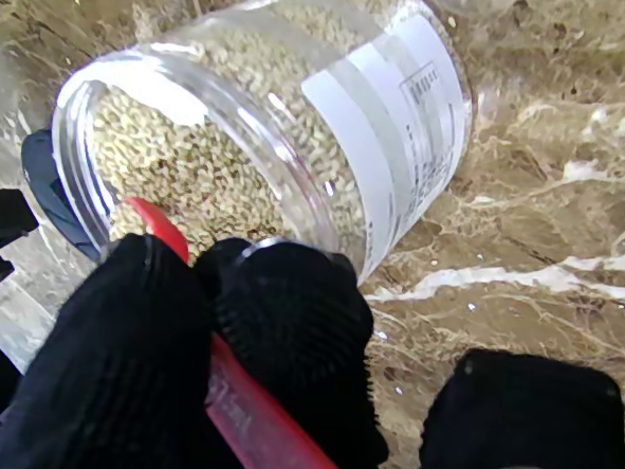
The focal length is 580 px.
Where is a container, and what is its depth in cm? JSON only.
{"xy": [276, 122], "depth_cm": 11.9}
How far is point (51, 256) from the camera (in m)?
0.404
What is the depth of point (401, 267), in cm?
23.3
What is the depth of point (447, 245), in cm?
21.4
